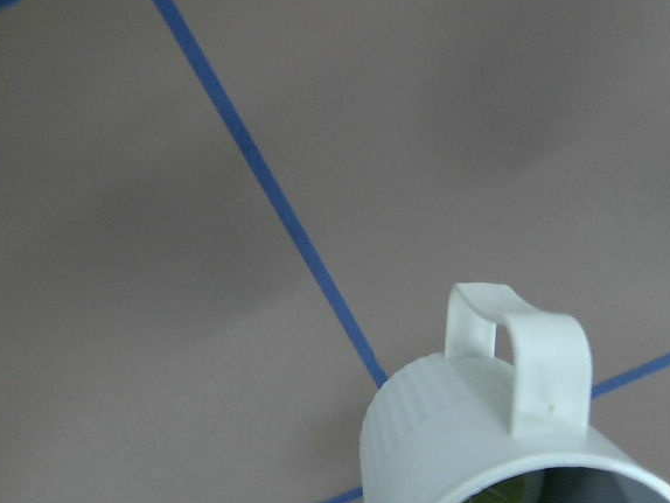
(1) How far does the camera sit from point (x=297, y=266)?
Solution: 35.3 centimetres
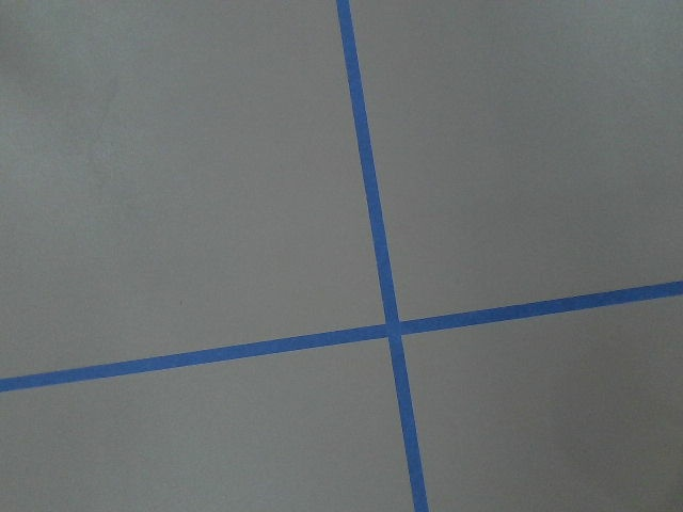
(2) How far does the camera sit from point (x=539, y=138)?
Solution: 37.0 centimetres
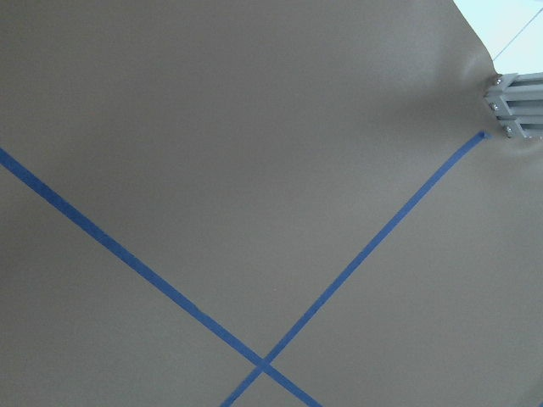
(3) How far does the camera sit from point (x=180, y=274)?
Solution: 37.3 centimetres
